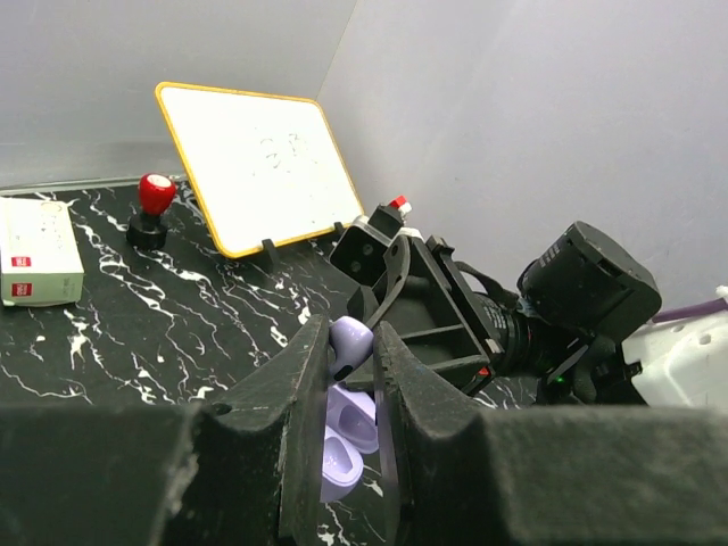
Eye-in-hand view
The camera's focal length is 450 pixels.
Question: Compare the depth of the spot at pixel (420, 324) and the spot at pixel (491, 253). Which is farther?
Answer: spot at pixel (491, 253)

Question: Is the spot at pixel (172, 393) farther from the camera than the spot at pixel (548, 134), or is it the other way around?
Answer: spot at pixel (548, 134)

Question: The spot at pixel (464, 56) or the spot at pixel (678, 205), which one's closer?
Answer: spot at pixel (678, 205)

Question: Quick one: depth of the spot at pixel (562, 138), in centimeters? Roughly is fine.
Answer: 58

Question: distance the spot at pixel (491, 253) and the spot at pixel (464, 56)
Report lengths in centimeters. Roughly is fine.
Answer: 28

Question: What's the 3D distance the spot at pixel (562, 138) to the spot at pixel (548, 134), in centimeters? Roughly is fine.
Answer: 2

